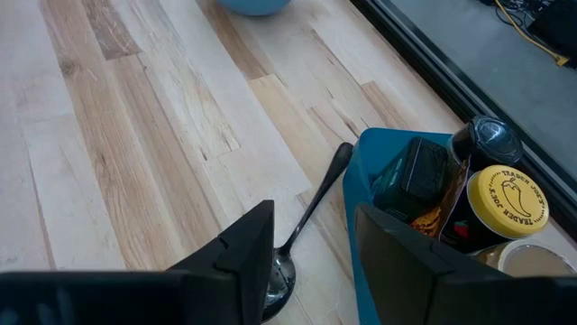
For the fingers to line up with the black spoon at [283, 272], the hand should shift 1.4 centimetres to the left.
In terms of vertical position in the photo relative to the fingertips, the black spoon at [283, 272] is further down.
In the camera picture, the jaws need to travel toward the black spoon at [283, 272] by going down.
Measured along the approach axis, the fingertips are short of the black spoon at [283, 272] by 9.3 centimetres.
